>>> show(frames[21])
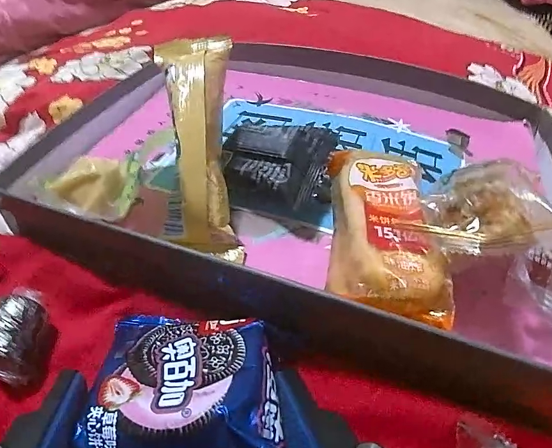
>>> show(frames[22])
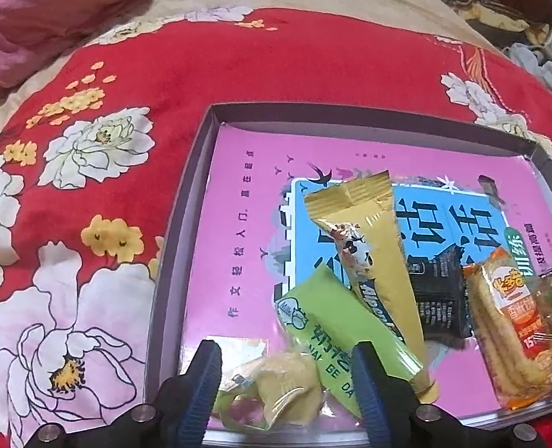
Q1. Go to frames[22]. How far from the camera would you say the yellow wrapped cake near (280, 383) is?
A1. roughly 0.122 m

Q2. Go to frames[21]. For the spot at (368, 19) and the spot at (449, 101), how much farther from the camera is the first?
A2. roughly 0.230 m

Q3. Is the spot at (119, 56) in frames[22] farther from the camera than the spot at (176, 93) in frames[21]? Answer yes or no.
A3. yes

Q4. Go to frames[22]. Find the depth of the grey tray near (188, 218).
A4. roughly 0.193 m

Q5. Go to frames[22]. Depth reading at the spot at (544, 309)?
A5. roughly 0.140 m

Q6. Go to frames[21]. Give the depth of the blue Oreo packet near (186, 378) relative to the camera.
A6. roughly 0.095 m

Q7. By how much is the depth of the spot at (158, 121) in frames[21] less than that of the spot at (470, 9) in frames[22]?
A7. 0.833 m

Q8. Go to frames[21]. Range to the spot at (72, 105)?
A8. roughly 0.265 m

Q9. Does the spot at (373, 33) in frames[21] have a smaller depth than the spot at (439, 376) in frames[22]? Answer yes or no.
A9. no

